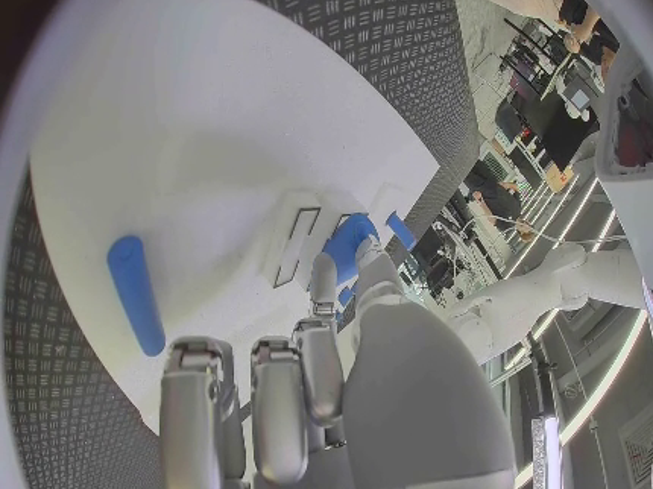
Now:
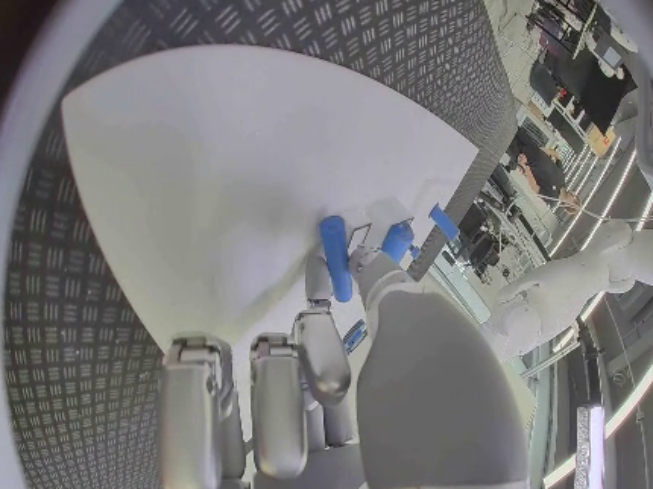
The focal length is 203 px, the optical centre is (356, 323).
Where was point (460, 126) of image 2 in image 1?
[423, 135]
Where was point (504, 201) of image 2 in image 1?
[462, 225]
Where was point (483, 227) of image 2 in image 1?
[440, 251]
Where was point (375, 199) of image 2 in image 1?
[331, 187]
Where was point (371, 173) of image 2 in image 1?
[327, 156]
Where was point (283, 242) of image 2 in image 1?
[227, 208]
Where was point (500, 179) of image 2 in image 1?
[459, 204]
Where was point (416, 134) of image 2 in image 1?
[378, 128]
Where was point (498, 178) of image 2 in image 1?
[457, 203]
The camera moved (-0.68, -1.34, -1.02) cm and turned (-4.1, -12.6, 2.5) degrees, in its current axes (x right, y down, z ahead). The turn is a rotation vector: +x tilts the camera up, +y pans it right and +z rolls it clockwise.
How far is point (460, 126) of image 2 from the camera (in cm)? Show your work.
In image 1: (423, 135)
Lens distortion: too large to triangulate
Depth by eye ≈ 14.7 cm
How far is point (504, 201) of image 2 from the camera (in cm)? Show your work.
In image 1: (462, 225)
Lens distortion: too large to triangulate
Depth by eye ≈ 60.8 cm
